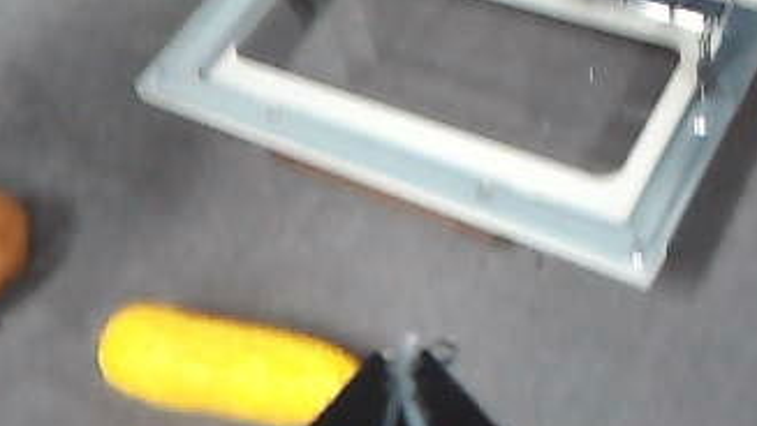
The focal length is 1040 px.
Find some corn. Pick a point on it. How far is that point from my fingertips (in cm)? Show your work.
Where the fingertips would meet: at (413, 425), depth: about 12.3 cm
Corn: at (172, 357), depth: about 46.4 cm
Ahead = object depth - fingertip depth = 46.4 - 12.3 = 34.1 cm
Right of the fingertips: about -10.4 cm
Down from the fingertips: about 5.2 cm
Distance = sqrt(ahead^2 + right^2 + down^2) = sqrt(34.1^2 + (-10.4)^2 + 5.2^2) = 36.0 cm
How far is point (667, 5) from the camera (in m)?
0.507
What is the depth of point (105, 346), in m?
0.476
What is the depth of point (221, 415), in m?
0.488
